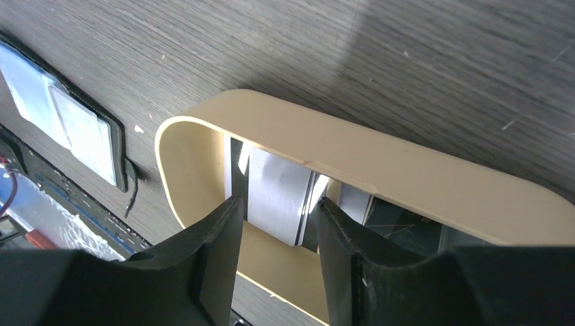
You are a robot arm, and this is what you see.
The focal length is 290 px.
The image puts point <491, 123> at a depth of 10.4 cm.
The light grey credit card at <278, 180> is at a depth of 15.2 cm.
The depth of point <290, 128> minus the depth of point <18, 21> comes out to -12.2 cm.
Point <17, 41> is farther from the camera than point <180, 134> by 11.2 cm.
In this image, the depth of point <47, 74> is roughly 24.6 cm.
